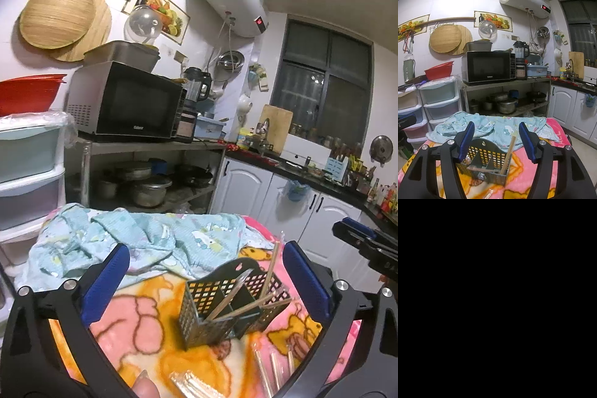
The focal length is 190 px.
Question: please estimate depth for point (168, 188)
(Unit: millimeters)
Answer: 1282

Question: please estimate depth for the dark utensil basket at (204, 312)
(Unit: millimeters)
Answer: 317

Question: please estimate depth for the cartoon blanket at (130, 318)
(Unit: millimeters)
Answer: 283

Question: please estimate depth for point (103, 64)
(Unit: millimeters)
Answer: 456

